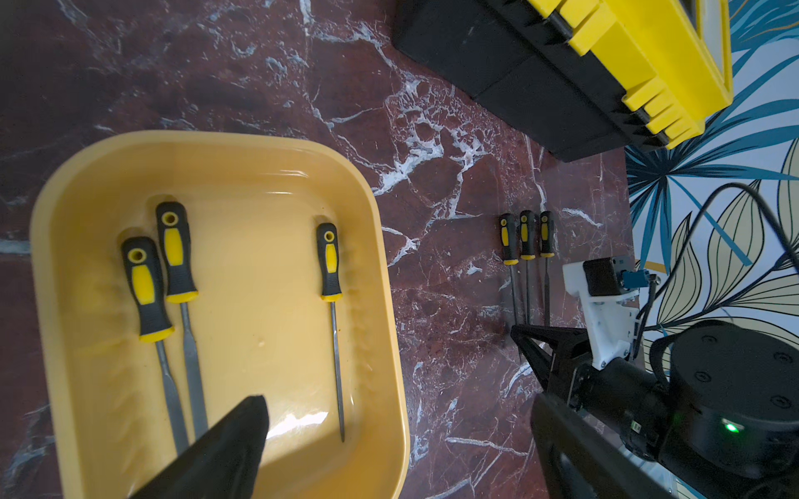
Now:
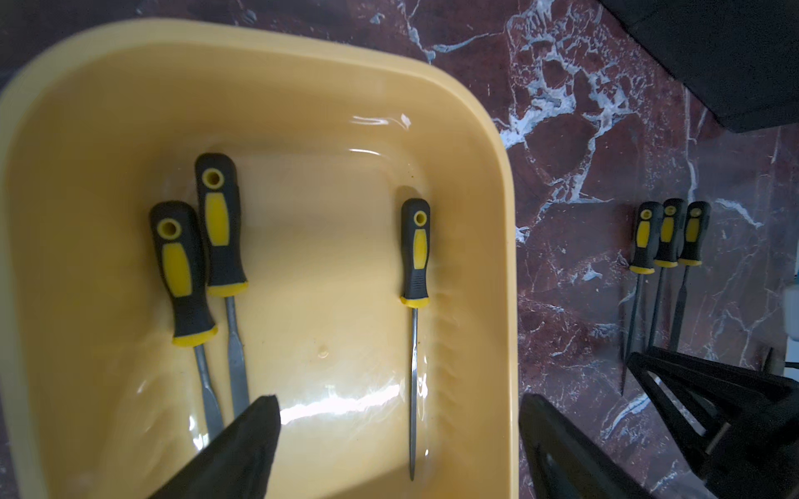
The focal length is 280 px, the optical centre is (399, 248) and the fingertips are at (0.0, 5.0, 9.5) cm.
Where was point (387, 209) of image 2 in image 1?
[307, 231]
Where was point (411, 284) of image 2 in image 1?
[327, 284]
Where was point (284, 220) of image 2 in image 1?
[225, 244]
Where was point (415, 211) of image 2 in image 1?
[325, 231]
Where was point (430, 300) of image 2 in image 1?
[343, 295]
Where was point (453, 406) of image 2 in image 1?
[371, 374]
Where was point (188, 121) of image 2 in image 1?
[152, 181]
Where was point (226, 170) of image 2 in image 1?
[179, 212]
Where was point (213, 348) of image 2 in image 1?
[171, 343]
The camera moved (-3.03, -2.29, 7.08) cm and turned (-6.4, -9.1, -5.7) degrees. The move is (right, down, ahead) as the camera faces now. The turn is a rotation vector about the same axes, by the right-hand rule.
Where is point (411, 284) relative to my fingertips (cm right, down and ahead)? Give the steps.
Same point in image 1: (327, 284)
Lens distortion: small
Without the rotation = (327, 284) rotated by (6.4, 9.1, 5.7) degrees = (372, 247)
Disparity in x = 372 - 411 = -39 px
Pixels from centre = 372 - 399 = -27 px
Depth = (focal length · move right - pixels from centre · move ahead) / disparity = (280 · (-3.03) - (-27) · 7.08) / (-39) = (-848.4 - (-191.16)) / (-39) = -657.24 / (-39) = 16.9 cm
Right of the camera ≈ 0.8 cm
Down from the camera ≈ 2.0 cm
Offset = (right, down, depth) - fingertips = (0.8, 2.0, 16.9) - (0.0, 5.0, 9.5) = (0.8, -3.0, 7.4) cm
Between the fingers? no
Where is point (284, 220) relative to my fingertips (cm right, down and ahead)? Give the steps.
Same point in image 1: (225, 244)
Lens distortion: small
Without the rotation = (225, 244) rotated by (6.4, 9.1, 5.7) degrees = (283, 200)
Disparity in y = 200 - 220 = -20 px
Pixels from centre = 200 - 248 = -48 px
Depth = (focal length · move down - pixels from centre · move ahead) / disparity = (280 · (-2.29) - (-48) · 7.08) / (-20) = (-641.2 - (-339.84)) / (-20) = -301.36 / (-20) = 15.1 cm
Right of the camera = (x - centre x) · depth / focal length = (284 - 399) · 15.1 / 280 = -6.2 cm
Down from the camera = (y - centre y) · depth / focal length = (220 - 248) · 15.1 / 280 = -1.5 cm
Offset = (right, down, depth) - fingertips = (-6.2, -1.5, 15.1) - (0.0, 5.0, 9.5) = (-6.2, -6.5, 5.6) cm
Between the fingers? no
